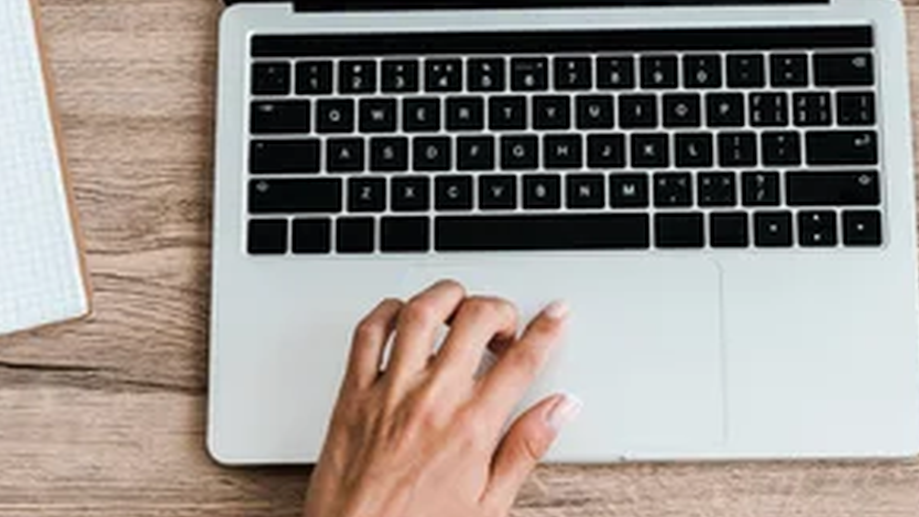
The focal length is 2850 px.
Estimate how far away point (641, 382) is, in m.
1.225
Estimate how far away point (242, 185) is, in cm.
125.2
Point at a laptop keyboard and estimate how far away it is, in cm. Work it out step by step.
Position in the image: (565, 144)
Opposite edges: (248, 144), (876, 137)
Size in the image = √((876 − 248)² + (144 − 137)²) = 628 px
Actual size ≈ 27.6 cm
Depth = focal length × actual size ÷ size in the image = 2850 × 27.6 ÷ 628 = 125.3 cm
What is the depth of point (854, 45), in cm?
126.1
